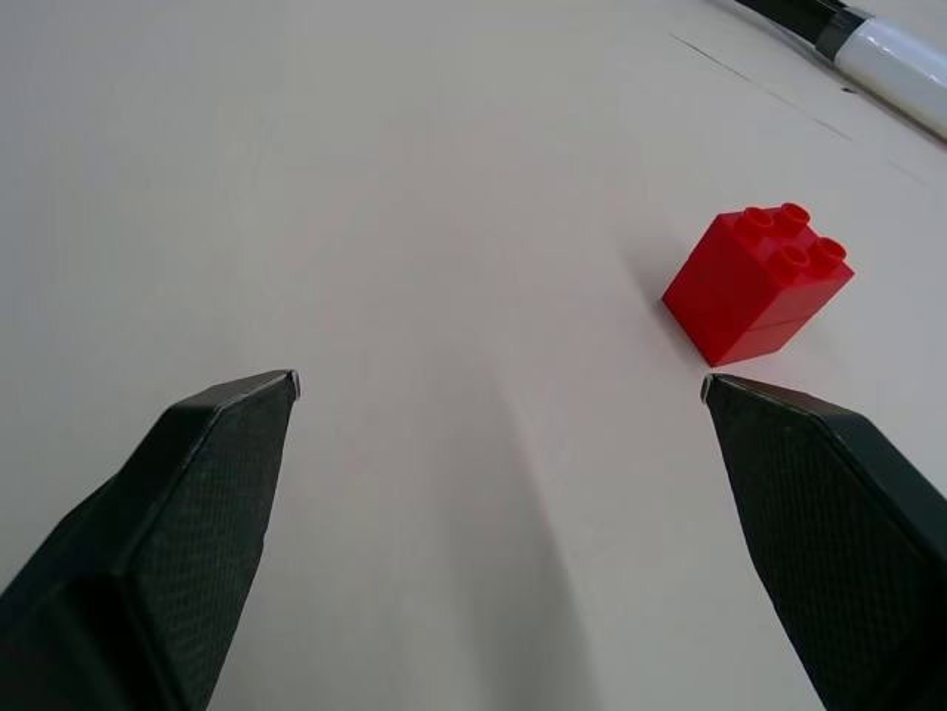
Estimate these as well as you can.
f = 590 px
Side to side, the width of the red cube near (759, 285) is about 4.8 cm.
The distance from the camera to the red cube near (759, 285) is 16.6 cm.
